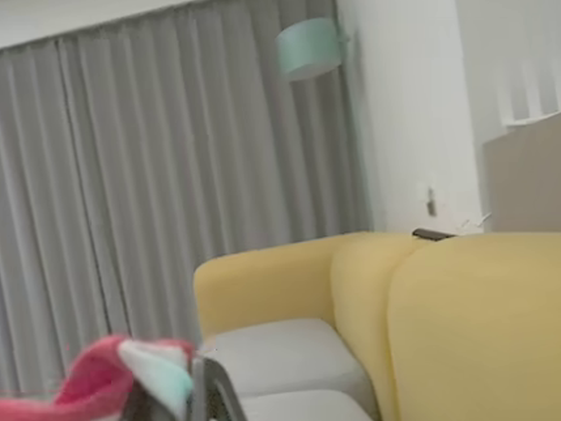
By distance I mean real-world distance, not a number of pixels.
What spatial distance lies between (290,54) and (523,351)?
263.3cm

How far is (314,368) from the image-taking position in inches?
73.10

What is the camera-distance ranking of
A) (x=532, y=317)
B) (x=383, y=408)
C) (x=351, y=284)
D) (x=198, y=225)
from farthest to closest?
(x=198, y=225)
(x=351, y=284)
(x=383, y=408)
(x=532, y=317)

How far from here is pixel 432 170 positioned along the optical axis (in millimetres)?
2254

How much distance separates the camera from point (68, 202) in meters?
3.70

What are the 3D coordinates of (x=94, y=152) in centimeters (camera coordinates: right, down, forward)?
(-107.1, -34.0, 371.9)

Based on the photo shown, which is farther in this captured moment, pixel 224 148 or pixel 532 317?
pixel 224 148

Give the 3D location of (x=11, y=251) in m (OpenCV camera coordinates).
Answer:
(-1.599, 0.226, 3.675)

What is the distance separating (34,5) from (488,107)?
9.334 ft

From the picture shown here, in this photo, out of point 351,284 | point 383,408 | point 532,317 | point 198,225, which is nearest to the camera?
point 532,317

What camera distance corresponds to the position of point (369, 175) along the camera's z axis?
11.495 ft

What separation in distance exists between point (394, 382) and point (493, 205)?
528 millimetres

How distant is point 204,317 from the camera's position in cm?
290.9

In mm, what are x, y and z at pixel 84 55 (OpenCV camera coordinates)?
(-1121, -881, 3749)

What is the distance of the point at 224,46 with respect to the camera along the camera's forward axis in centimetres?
377.1

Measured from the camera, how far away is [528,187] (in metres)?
1.53

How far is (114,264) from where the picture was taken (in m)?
3.69

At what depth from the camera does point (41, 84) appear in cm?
373.3

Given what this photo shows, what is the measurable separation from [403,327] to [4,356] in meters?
3.02

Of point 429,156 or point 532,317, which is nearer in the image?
point 532,317

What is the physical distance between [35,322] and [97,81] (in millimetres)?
1447

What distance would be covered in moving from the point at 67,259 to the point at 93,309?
1.092ft

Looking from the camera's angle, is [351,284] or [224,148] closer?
[351,284]
